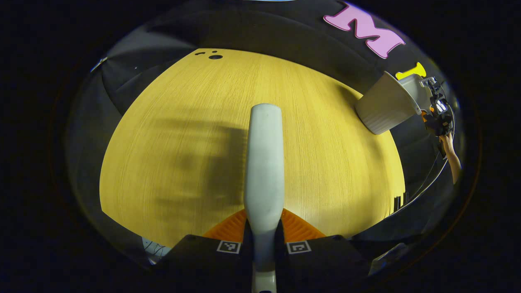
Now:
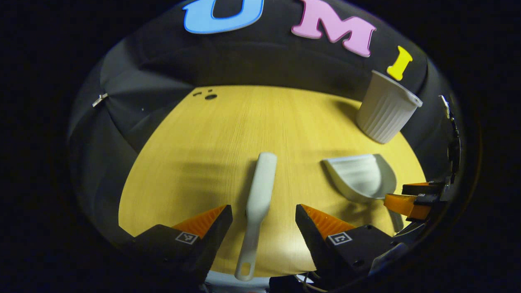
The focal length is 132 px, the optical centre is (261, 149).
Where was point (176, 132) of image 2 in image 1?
[174, 88]
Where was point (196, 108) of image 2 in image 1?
[198, 65]
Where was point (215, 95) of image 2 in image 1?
[221, 56]
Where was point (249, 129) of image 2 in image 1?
[259, 93]
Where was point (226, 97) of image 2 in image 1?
[233, 59]
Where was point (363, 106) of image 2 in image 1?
[365, 99]
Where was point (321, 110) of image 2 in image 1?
[326, 90]
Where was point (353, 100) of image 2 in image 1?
[354, 89]
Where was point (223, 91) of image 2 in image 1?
[229, 53]
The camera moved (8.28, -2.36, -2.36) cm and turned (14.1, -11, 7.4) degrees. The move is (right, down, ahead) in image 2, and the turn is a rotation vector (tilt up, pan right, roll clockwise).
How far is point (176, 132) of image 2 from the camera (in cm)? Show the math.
Same point in image 1: (174, 88)
Lens distortion: too large to triangulate
Depth ≈ 37.9 cm
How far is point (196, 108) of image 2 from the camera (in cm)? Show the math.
Same point in image 1: (198, 65)
Lens distortion: too large to triangulate
Depth ≈ 47.5 cm
